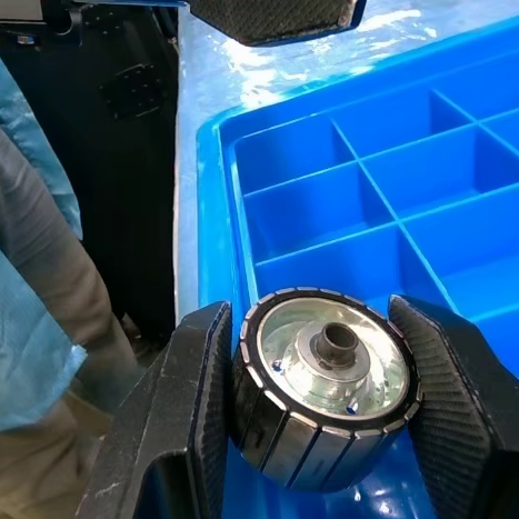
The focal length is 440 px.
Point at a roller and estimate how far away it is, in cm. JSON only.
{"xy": [328, 383], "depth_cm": 7.5}
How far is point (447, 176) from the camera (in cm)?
19.7
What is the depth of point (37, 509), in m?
0.685
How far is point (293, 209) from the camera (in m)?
0.198
